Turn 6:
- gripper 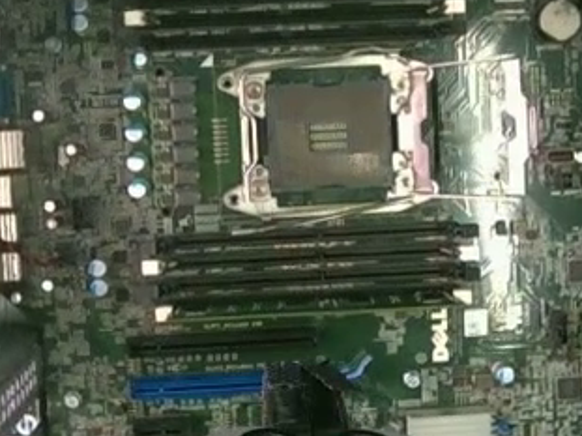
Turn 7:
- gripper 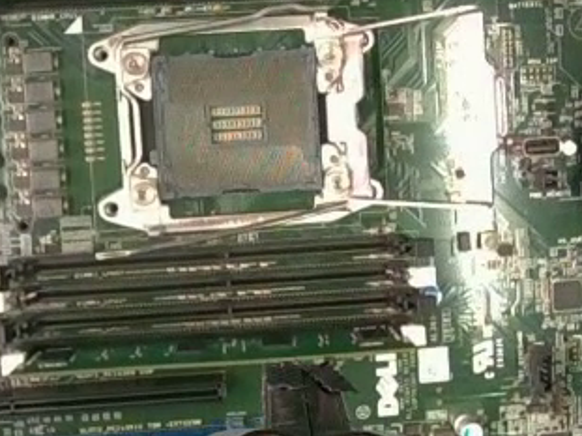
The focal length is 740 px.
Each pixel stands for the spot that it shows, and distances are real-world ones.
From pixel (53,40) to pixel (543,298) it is 20.5 cm.
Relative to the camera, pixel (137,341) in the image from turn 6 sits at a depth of 35.4 cm.
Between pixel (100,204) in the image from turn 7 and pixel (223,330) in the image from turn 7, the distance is 6.3 cm.
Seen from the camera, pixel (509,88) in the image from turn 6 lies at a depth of 30.4 cm.
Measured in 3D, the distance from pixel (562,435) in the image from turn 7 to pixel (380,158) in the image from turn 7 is 12.7 cm.
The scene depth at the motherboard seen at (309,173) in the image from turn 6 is 35.2 cm.
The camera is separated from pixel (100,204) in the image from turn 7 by 26.4 cm.
